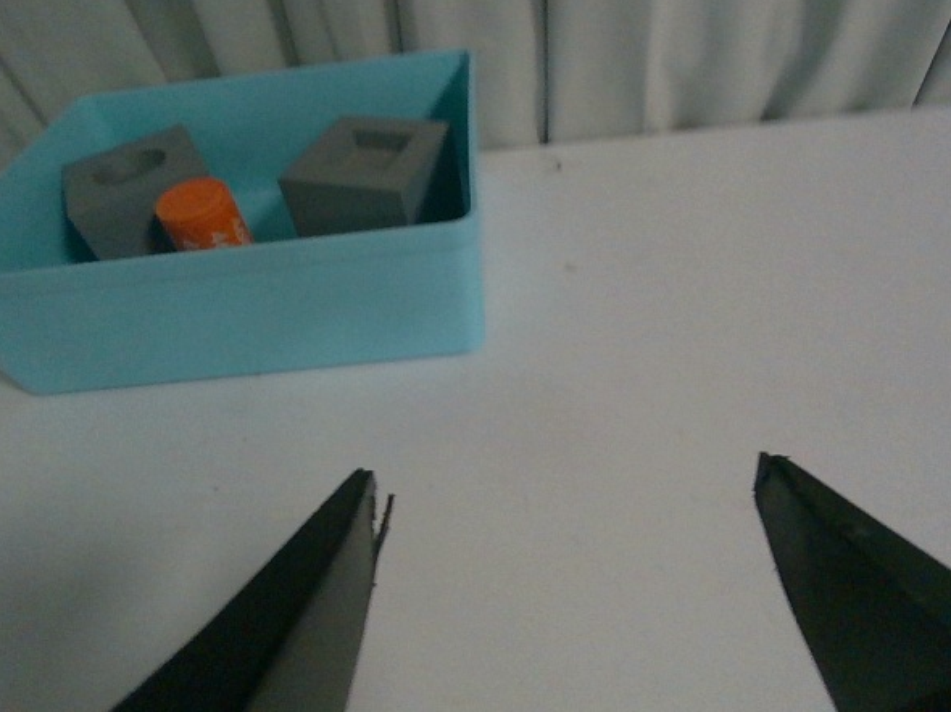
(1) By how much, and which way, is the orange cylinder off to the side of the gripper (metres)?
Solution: Close to 0.183 metres left.
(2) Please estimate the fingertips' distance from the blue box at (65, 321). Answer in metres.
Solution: Approximately 0.364 metres.
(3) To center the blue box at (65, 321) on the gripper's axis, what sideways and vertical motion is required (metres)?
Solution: It's 0.250 metres left and 0.107 metres down in the gripper's frame.
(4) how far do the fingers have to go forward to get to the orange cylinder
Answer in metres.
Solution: About 0.293 metres.
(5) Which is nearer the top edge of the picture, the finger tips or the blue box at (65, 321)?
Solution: The blue box at (65, 321) is closer to the top edge than the finger tips.
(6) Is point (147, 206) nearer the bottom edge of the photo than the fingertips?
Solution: No.
